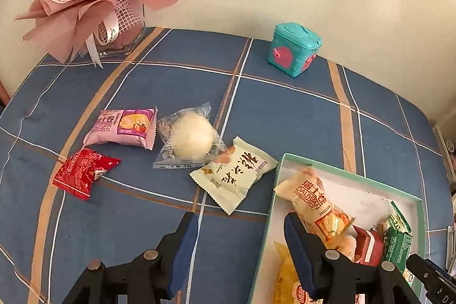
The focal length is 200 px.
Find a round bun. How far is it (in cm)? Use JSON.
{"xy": [192, 134], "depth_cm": 20.9}
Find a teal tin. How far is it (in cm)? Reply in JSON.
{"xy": [295, 44], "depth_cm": 28.4}
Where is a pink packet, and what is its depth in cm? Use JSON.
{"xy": [120, 126], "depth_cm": 21.0}
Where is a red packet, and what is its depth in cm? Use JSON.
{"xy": [86, 164], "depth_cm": 17.7}
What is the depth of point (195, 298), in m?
0.17
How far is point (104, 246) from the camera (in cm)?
18.0
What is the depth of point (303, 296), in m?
0.15
